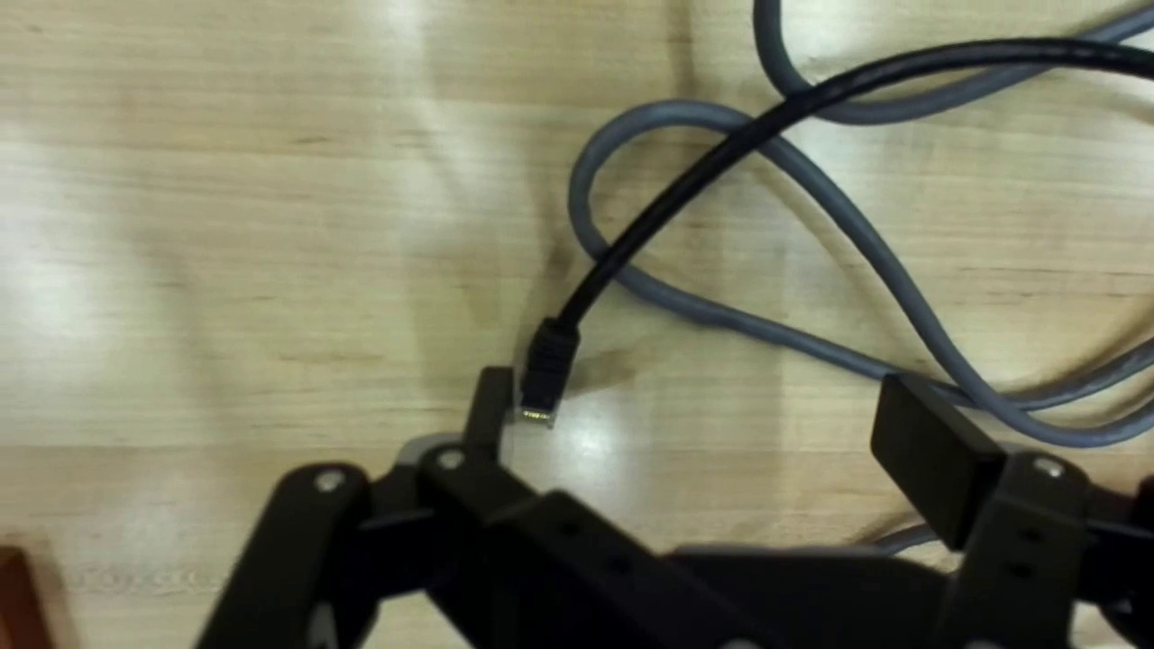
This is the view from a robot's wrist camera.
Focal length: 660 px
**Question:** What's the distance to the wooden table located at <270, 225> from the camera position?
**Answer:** 17.1 cm

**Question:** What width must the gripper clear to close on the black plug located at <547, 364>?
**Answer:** 1.2 cm

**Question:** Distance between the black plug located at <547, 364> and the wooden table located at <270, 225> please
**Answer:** 8.0 cm

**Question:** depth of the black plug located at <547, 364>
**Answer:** 17.5 cm

